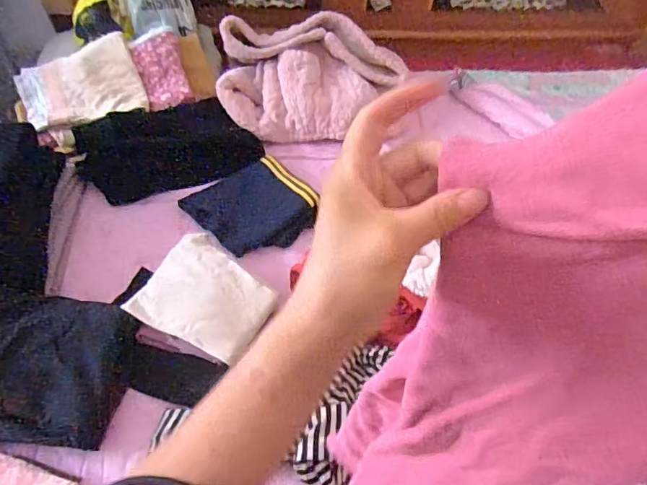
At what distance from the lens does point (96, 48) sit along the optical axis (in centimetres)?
133.6

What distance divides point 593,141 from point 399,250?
0.098 metres

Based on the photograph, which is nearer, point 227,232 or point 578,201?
point 578,201

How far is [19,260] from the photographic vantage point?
3.320 ft

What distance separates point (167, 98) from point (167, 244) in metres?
0.439

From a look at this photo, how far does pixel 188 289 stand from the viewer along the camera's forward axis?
97.9cm

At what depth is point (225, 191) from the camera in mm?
1172

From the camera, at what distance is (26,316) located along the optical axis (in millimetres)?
910

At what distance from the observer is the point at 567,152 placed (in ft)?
0.726

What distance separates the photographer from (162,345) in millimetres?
952

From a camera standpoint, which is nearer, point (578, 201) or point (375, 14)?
point (578, 201)

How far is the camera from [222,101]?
133.0cm

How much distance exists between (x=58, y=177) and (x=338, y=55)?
0.808m

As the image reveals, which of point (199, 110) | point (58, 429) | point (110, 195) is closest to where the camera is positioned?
point (58, 429)

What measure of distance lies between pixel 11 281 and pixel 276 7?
1124 millimetres

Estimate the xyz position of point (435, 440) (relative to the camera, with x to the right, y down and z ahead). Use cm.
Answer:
(9.5, 17.0, 42.0)

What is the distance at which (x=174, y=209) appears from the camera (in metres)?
1.298

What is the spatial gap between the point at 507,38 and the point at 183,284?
1.365 metres

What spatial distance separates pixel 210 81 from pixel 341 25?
0.406m

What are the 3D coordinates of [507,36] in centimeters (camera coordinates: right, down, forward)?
(61.9, -69.5, 165.3)

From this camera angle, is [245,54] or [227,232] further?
[245,54]

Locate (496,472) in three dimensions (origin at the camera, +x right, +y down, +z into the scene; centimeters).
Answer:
(14.4, 19.1, 40.8)

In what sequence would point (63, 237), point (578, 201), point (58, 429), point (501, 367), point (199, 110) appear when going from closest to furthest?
point (578, 201), point (501, 367), point (58, 429), point (63, 237), point (199, 110)
